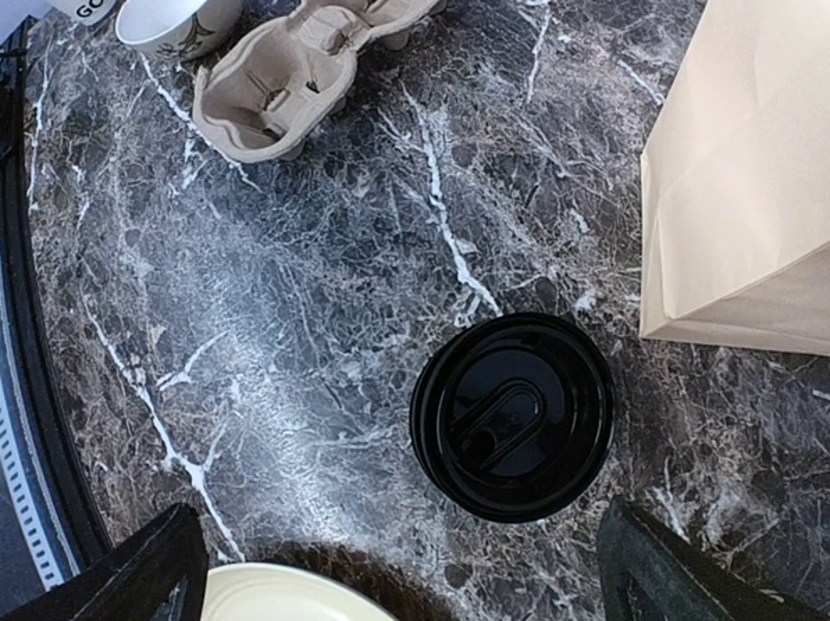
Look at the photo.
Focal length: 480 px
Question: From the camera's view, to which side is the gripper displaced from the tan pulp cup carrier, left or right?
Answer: right

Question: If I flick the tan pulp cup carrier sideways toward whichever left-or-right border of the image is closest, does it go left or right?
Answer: left

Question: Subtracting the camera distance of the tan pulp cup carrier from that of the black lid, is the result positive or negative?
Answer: negative

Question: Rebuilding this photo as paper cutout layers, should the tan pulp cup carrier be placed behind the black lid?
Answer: yes

